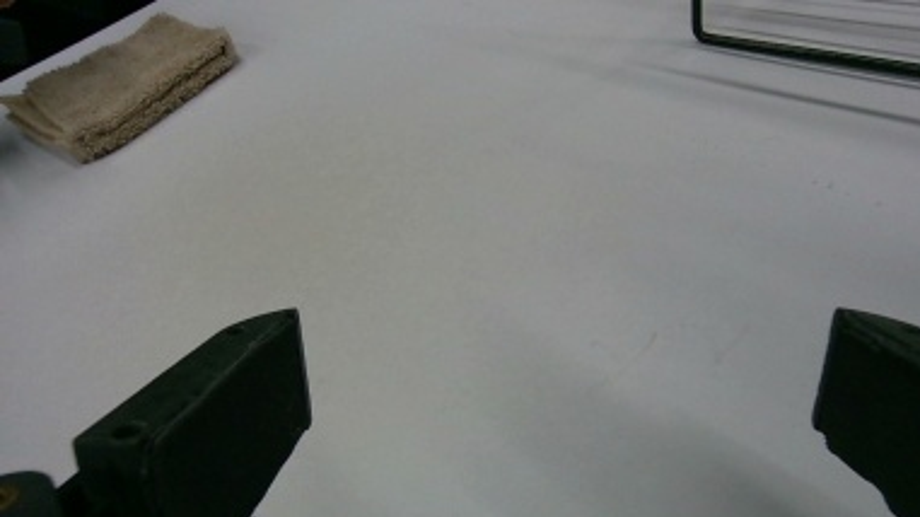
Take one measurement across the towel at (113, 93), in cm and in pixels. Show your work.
Physical size ≈ 14.1 cm
Edge pixels: (32, 136), (227, 35)
Size in pixels = √((227 - 32)² + (136 - 35)²) = 220 px
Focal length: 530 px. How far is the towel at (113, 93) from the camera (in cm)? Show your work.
Depth = focal length × physical size / size in pixels = 530 × 14.1 / 220 = 34.0 cm
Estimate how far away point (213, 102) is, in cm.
33.7
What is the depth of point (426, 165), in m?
0.236
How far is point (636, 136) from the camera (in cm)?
21.2
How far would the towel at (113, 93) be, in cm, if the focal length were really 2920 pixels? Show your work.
Depth = focal length × physical size / size in pixels = 2920 × 14.1 / 220 = 187.1 cm
